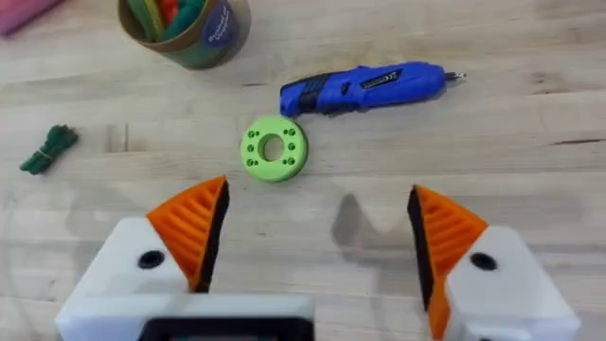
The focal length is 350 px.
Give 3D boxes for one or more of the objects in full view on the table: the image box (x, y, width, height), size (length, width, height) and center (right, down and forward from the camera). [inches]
blue electric screwdriver: [280, 62, 186, 55], [8.5, 1.9, 1.7], [3.1, -3.9, 17.0] in
green plastic ring: [240, 117, 68, 65], [3.5, 3.4, 0.8], [-1.4, -1.0, 18.3] in

